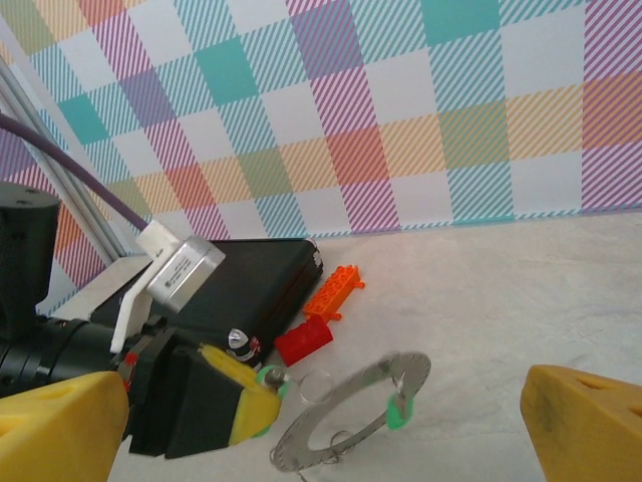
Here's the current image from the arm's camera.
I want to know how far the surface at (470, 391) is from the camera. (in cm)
approximately 36.2 cm
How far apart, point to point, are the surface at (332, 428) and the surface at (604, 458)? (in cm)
approximately 33.5 cm
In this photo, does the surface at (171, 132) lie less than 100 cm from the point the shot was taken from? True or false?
true
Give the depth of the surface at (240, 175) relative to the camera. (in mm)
approximately 725 mm
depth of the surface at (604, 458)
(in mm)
approximately 68 mm
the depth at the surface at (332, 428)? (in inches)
approximately 14.6 in
